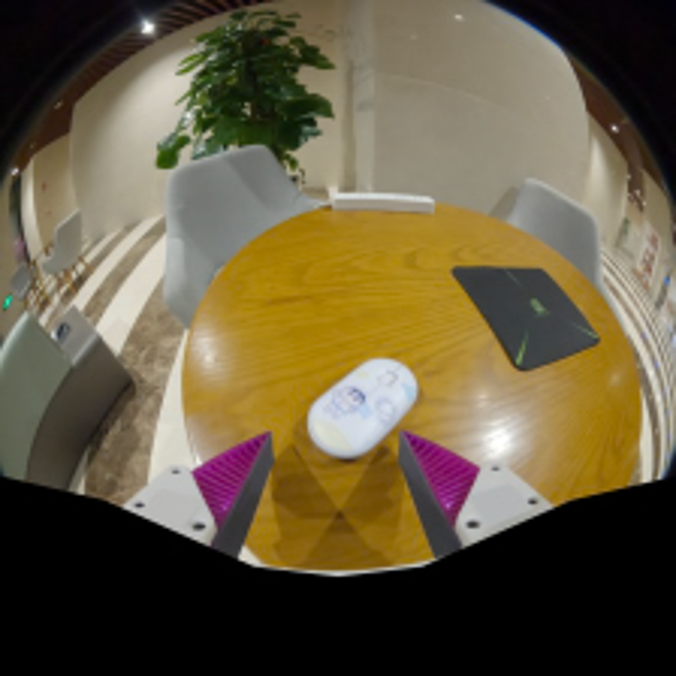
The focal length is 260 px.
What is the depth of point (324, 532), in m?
0.152
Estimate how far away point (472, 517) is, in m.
0.065
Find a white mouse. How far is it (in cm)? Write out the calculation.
Pixel: (366, 405)
Edge pixels: (339, 383), (388, 432)
Span in pixels = √((388 - 339)² + (432 - 383)²) = 69 px
Actual span ≈ 5.6 cm
Distance = focal length · actual span / span in pixels = 260 · 5.6 / 69 = 21.1 cm
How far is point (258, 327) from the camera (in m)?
0.292
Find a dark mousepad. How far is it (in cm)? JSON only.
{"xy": [529, 312], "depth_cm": 30.7}
